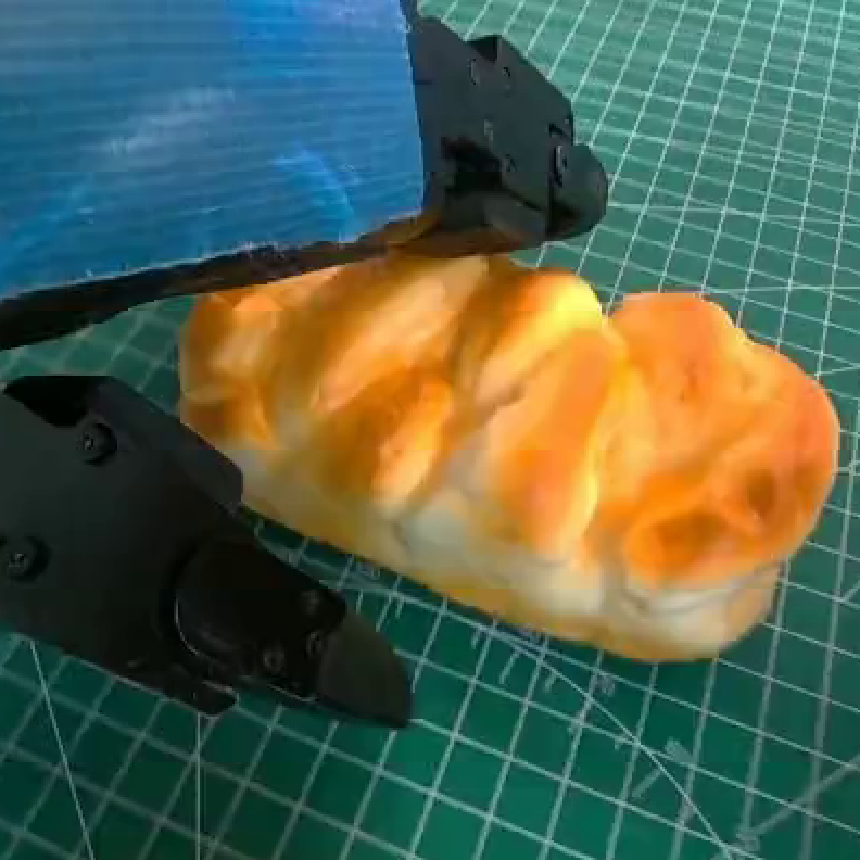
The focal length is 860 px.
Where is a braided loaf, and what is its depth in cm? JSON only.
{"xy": [520, 441], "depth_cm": 12.5}
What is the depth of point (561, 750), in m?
0.137
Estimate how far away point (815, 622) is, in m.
0.150
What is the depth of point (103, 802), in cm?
13.1
